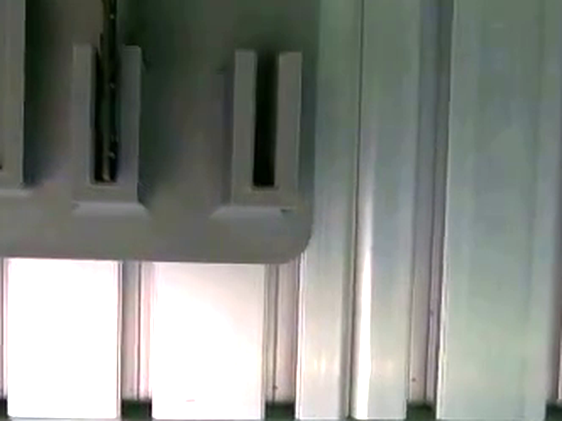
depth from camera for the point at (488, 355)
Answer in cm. 19.1 cm
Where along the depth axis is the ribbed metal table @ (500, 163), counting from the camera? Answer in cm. 19.1 cm
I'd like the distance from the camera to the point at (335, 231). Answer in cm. 18.5 cm
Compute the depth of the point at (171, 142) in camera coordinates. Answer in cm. 17.2 cm
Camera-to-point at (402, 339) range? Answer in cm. 18.8 cm
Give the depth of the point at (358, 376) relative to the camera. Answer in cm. 18.6 cm
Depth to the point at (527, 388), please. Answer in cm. 19.3 cm
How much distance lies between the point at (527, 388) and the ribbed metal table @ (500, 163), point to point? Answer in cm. 6.2 cm
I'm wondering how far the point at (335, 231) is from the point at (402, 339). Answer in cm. 3.5 cm
